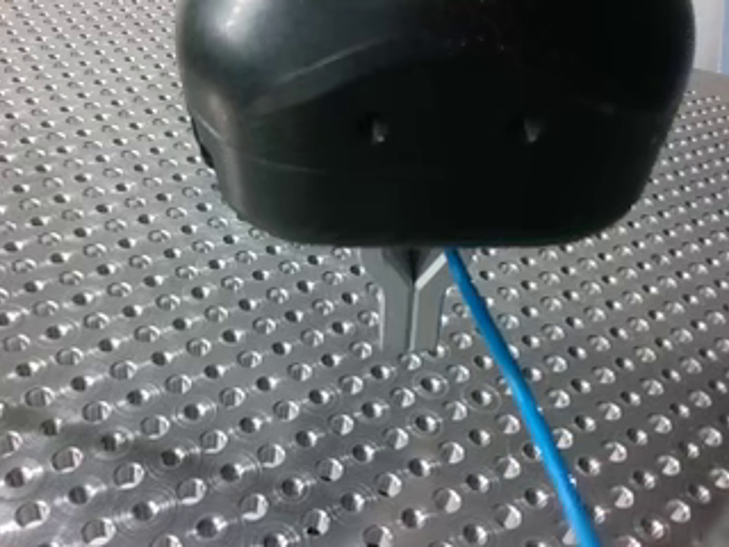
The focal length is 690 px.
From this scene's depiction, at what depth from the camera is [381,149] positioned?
8.1 cm

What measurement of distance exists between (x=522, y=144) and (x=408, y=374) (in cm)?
19.8

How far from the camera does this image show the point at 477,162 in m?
0.083

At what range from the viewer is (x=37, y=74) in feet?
1.361

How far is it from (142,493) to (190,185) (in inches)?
7.05

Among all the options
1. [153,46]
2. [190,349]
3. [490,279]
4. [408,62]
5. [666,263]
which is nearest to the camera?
[408,62]

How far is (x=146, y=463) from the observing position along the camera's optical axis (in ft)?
0.724

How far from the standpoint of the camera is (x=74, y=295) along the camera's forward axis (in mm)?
275

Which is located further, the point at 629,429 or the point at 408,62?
the point at 629,429

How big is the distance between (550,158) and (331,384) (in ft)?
0.623

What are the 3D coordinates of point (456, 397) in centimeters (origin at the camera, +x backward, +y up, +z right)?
(-26.7, -4.8, 3.6)

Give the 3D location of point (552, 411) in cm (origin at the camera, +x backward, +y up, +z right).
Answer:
(-27.0, -5.4, 7.3)

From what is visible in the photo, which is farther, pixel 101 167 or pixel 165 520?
pixel 101 167

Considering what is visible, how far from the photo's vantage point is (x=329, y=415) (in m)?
0.249

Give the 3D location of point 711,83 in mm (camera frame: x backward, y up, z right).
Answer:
(-613, 165, 302)

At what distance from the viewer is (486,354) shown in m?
0.290

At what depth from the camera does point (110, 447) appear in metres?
0.223

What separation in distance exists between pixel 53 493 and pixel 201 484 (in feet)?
0.143

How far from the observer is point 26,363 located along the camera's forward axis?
9.62 inches

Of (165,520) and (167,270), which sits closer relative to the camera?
(165,520)

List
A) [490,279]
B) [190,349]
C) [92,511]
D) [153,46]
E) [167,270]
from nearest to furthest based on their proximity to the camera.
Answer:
[92,511] → [190,349] → [167,270] → [490,279] → [153,46]

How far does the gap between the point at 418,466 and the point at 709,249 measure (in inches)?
9.47
